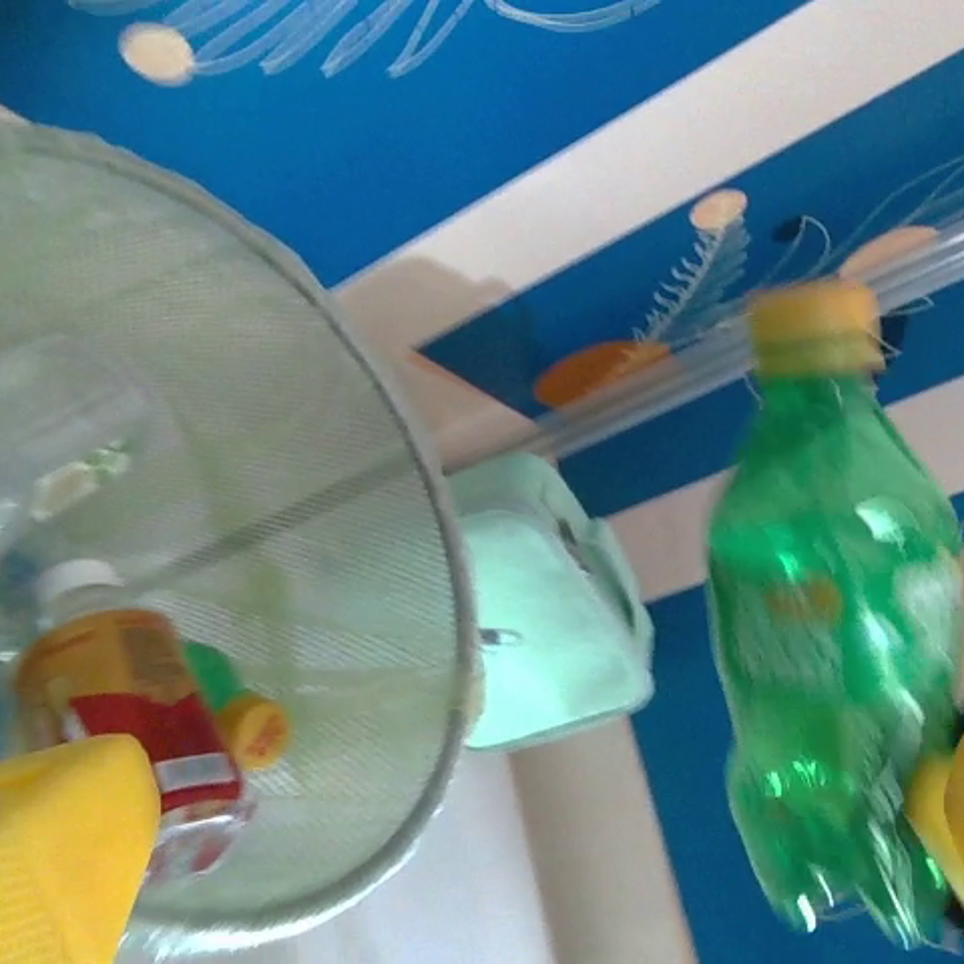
Is the red-labelled bottle seen at column 141, row 713 to the gripper's left or to its right? Reply in plain English. Answer: The red-labelled bottle seen at column 141, row 713 is positioned to the gripper's left.
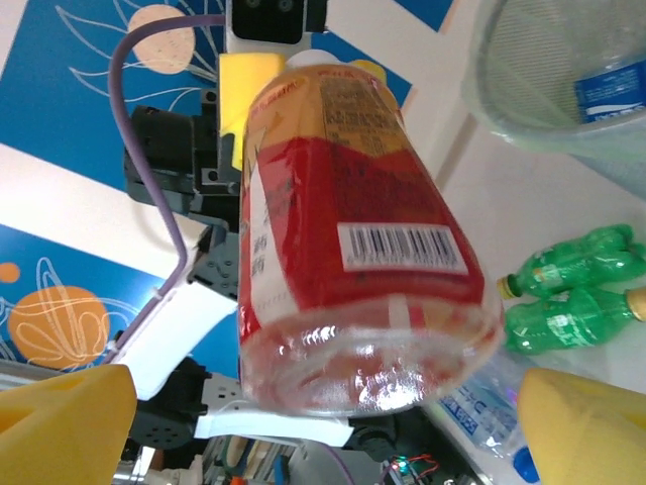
Is the blue-labelled bottle seen at column 611, row 91 to the gripper's left or to its right? Reply in plain English. Answer: The blue-labelled bottle seen at column 611, row 91 is positioned to the gripper's right.
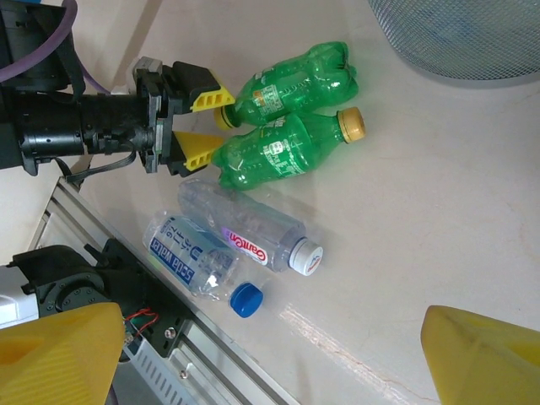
Is the white cap seen at column 306, row 256 to the gripper's left or to its right? Reply in plain English. Answer: The white cap seen at column 306, row 256 is positioned to the gripper's right.
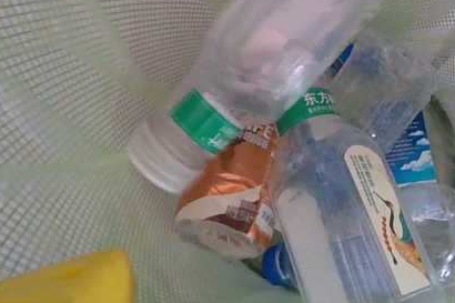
Is the brown-labelled bottle seen at column 224, row 201 to the gripper's left or to its right? Reply in plain English. Answer: The brown-labelled bottle seen at column 224, row 201 is positioned to the gripper's left.
